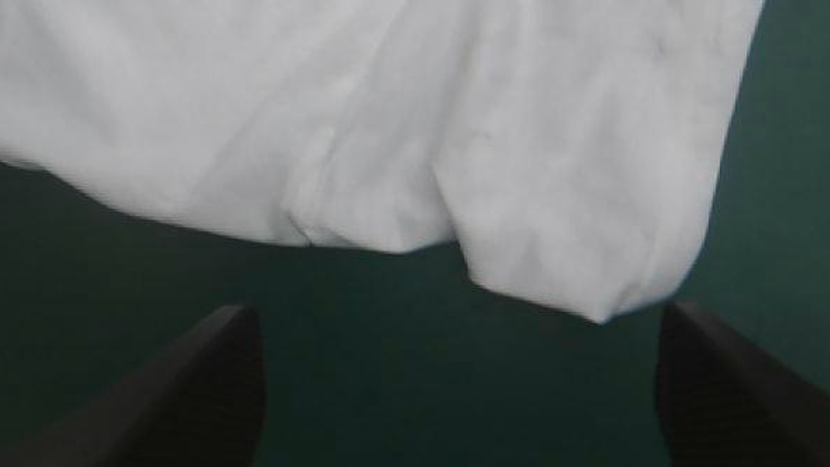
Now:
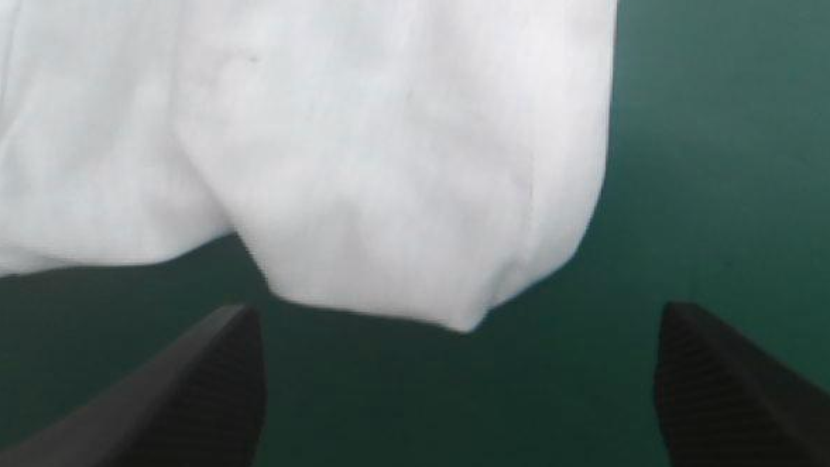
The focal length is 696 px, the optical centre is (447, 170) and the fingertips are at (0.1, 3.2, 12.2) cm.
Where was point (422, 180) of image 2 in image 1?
[581, 225]
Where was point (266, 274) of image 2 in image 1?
[470, 268]
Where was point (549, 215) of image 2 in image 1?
[664, 258]
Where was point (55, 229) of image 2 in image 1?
[346, 221]
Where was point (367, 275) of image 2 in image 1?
[537, 278]
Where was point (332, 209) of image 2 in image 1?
[519, 234]
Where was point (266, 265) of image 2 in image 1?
[471, 263]
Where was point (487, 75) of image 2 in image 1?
[633, 166]
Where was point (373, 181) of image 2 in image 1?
[549, 220]
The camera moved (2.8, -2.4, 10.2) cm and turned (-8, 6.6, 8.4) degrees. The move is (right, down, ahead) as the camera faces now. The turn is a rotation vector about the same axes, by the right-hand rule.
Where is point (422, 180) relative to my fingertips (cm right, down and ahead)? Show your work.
Match in image 1: (581, 225)
Lens distortion: small
With the camera's turn undone = (581, 225) rotated by (8, -6.6, -8.4) degrees = (499, 114)
Shift in x = 499 - 422 = 77 px
Pixels from centre = 499 - 447 = 52 px
Depth = (focal length * move right - pixels from centre * move ahead) / shift = (696 * 2.8 - 52 * 10.2) / 77 = (1948.8 - 530.4) / 77 = 1418.4 / 77 = 18.4 cm
Right of the camera = (x - centre x) * depth / focal length = (422 - 447) * 18.4 / 696 = -0.7 cm
Down from the camera = (y - centre y) * depth / focal length = (180 - 170) * 18.4 / 696 = 0.3 cm
From the fingertips = (right, down, depth) - fingertips = (-0.7, 0.3, 18.4) - (0.1, 3.2, 12.2) = (-0.8, -2.9, 6.2) cm
Between the fingers? no
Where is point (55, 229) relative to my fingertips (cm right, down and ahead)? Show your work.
Match in image 1: (346, 221)
Lens distortion: small
With the camera's turn undone = (346, 221) rotated by (8, -6.6, -8.4) degrees = (264, 144)
Shift in x = 264 - 55 = 209 px
Pixels from centre = 264 - 447 = -183 px
Depth = (focal length * move right - pixels from centre * move ahead) / shift = (696 * 2.8 - (-183) * 10.2) / 209 = (1948.8 - (-1866.6)) / 209 = 3815.4 / 209 = 18.3 cm
Right of the camera = (x - centre x) * depth / focal length = (55 - 447) * 18.3 / 696 = -10.3 cm
Down from the camera = (y - centre y) * depth / focal length = (229 - 170) * 18.3 / 696 = 1.6 cm
From the fingertips = (right, down, depth) - fingertips = (-10.3, 1.6, 18.3) - (0.1, 3.2, 12.2) = (-10.4, -1.6, 6.1) cm
Between the fingers? no
